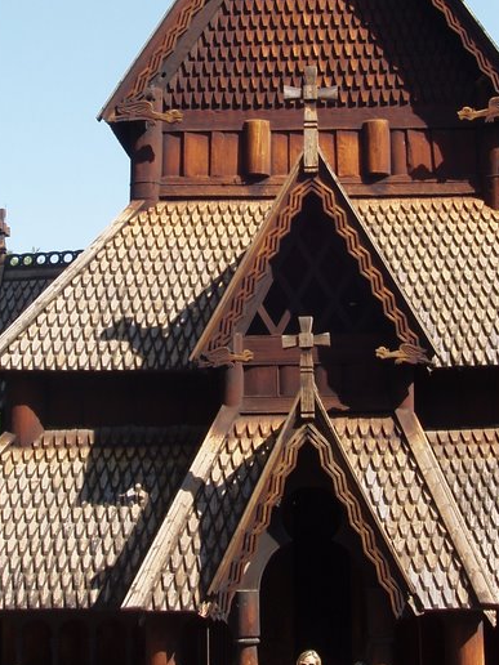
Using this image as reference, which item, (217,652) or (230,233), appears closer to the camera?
(217,652)

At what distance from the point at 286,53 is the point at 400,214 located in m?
2.49

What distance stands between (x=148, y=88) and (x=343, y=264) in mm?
3879

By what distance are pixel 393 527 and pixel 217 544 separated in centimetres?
165

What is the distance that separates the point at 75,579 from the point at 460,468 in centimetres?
403

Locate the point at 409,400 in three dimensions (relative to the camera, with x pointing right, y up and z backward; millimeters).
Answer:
(1625, -681, -12458)

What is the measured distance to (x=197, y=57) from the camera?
1499cm

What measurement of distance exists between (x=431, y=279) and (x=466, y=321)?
744mm

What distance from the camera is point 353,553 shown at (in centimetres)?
1091

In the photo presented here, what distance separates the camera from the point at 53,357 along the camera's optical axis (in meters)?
13.2

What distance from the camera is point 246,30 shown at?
49.3 feet

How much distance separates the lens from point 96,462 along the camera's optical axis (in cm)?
1321

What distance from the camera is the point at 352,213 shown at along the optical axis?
12.0 metres

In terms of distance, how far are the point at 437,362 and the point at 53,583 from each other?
4427 millimetres

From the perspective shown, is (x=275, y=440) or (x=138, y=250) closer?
(x=275, y=440)

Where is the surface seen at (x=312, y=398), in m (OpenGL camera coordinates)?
(0.57, -0.59, -11.09)

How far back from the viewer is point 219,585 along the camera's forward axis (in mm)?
10786

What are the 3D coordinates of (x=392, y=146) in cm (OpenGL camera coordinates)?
(176, 228, -1480)

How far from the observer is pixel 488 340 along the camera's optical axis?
512 inches

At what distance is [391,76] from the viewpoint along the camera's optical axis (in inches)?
584

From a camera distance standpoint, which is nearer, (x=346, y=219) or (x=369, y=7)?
(x=346, y=219)
